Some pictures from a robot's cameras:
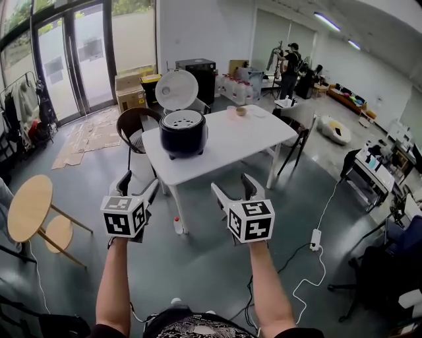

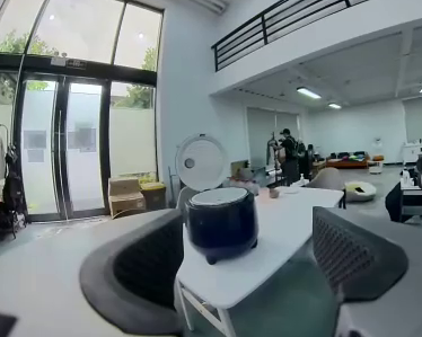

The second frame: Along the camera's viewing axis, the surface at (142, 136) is 12 ft out.
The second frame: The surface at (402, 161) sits 15 ft from the camera.
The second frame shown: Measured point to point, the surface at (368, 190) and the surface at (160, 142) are 17 ft apart.
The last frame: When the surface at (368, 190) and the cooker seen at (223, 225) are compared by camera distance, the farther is the surface at (368, 190).
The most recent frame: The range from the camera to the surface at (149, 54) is 12 ft.
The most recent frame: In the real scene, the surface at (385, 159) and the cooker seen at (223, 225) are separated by 28 ft, point to point.
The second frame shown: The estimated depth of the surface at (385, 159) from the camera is 16 ft.
